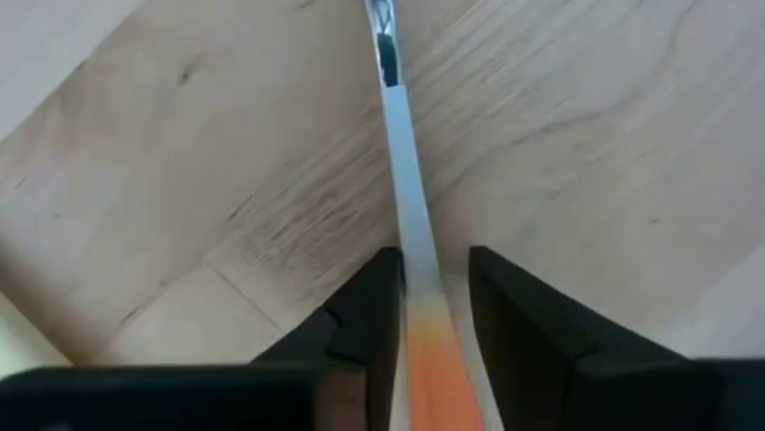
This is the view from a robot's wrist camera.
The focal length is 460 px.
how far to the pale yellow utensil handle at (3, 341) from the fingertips About 9.2 cm.
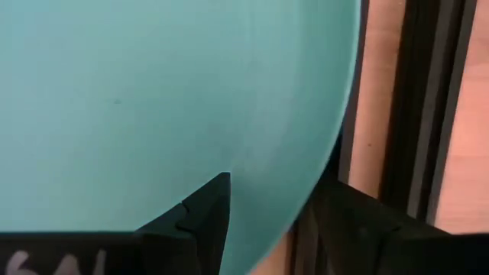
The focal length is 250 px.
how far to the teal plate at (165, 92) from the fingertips About 6.0 cm.
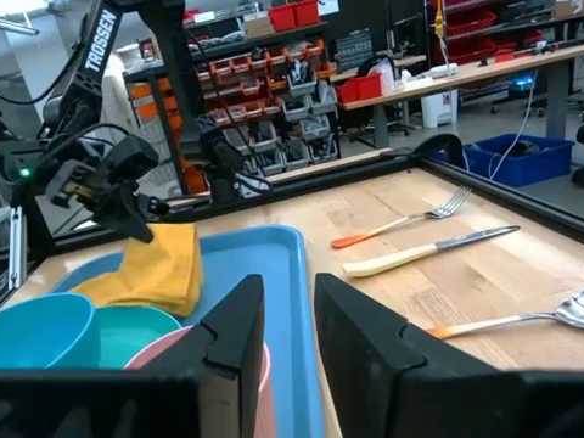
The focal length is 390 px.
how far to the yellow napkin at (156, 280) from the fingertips About 36.7 cm.
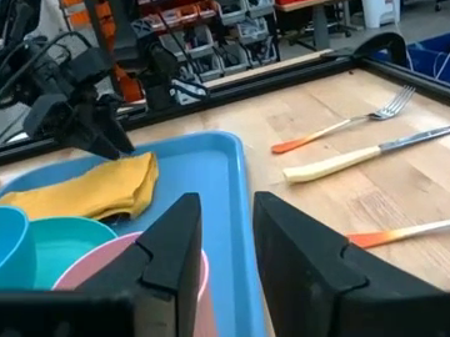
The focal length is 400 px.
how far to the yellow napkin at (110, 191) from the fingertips About 36.8 cm.
